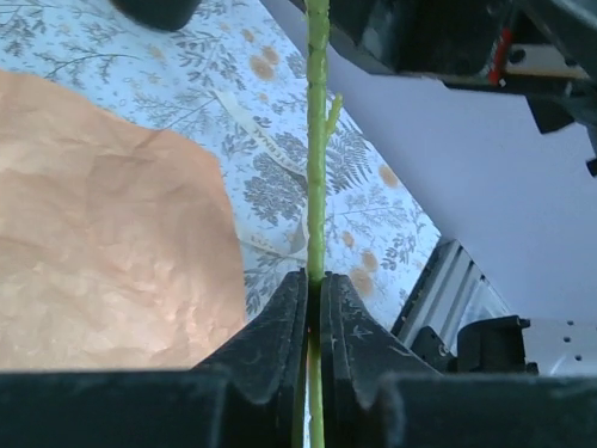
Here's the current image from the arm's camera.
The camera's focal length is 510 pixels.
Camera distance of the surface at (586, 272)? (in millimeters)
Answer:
730 mm.
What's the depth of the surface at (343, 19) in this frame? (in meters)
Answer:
0.174 m.
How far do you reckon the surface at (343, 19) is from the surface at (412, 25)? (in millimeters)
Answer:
42 mm.
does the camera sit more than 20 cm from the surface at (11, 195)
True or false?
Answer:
True.
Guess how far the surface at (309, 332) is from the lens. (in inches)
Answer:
4.5 in.
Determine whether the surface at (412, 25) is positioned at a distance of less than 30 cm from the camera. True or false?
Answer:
True.
